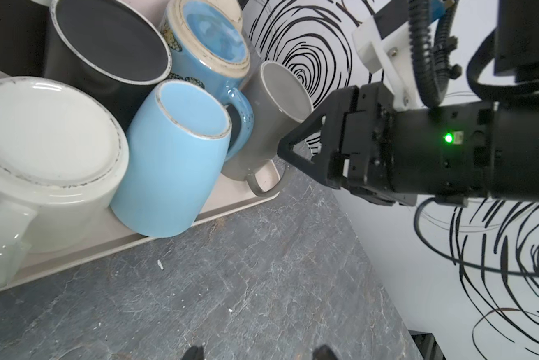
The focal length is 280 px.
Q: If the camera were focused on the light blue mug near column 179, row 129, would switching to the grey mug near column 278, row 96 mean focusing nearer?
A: no
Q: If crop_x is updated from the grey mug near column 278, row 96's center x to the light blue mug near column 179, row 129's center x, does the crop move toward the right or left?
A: left
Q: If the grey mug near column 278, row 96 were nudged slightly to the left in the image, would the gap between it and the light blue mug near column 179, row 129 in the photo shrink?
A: yes
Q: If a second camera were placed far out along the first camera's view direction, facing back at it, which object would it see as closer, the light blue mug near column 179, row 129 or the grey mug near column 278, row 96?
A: the grey mug
